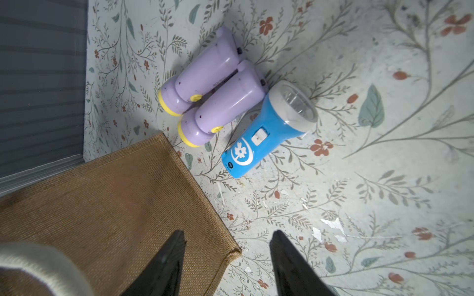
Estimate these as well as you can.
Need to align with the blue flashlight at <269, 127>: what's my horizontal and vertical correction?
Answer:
right: 3.6 cm; up: 3.3 cm
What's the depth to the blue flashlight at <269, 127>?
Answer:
about 15.2 cm
